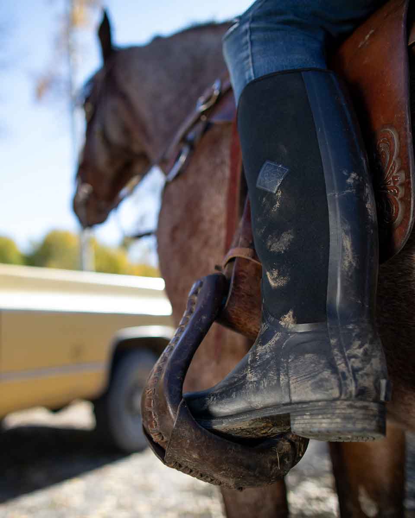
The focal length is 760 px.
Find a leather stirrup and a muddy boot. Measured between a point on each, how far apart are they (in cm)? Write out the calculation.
Leather stirrup: at (182, 424), depth ≈ 75.8 cm
Muddy boot: at (308, 271), depth ≈ 73.9 cm
Offset across the image ≈ 19.7 cm
Depth offset = 75.8 - 73.9 = 1.9 cm
Total distance = sqrt(offset across the image^2 + depth offset^2) = sqrt(19.7^2 + 1.9^2) = 19.8 cm
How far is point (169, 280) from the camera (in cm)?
110.8
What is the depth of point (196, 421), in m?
0.77
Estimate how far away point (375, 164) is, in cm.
76.6
